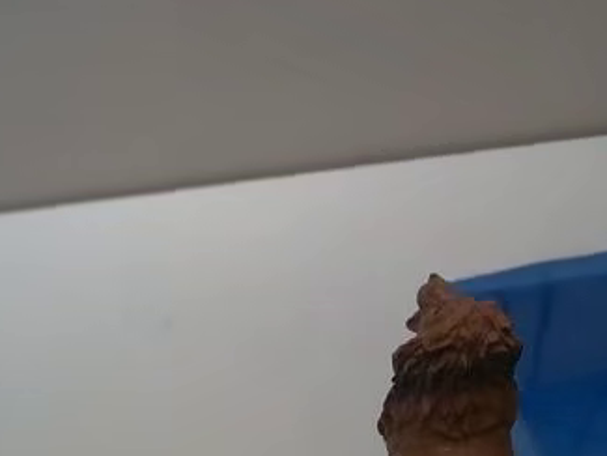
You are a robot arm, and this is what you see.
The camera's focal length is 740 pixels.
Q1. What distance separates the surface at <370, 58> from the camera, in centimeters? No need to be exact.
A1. 50 centimeters

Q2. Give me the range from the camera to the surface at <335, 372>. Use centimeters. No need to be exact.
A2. 36 centimeters

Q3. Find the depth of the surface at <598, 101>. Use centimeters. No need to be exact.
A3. 55 centimeters

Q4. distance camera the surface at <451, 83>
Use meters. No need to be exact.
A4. 0.52 meters

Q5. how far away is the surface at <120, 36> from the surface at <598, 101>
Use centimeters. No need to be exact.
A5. 34 centimeters

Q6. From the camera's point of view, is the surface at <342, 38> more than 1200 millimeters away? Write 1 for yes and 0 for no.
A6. 0

